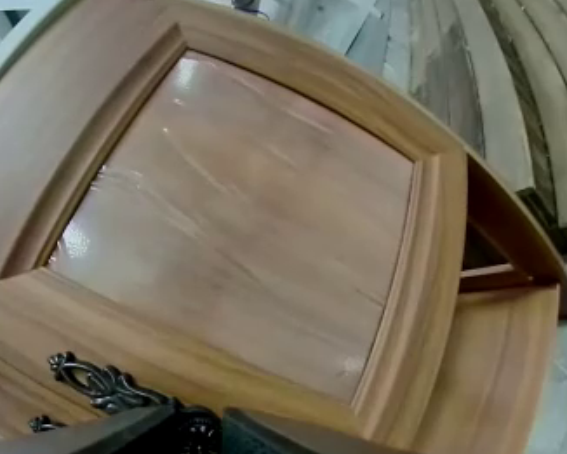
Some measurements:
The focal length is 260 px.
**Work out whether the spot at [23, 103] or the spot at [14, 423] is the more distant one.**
spot at [23, 103]

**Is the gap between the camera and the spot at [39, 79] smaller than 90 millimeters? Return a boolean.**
False

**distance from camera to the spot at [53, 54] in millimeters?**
135

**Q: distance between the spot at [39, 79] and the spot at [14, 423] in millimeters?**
228

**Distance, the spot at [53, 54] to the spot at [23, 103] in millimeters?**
47

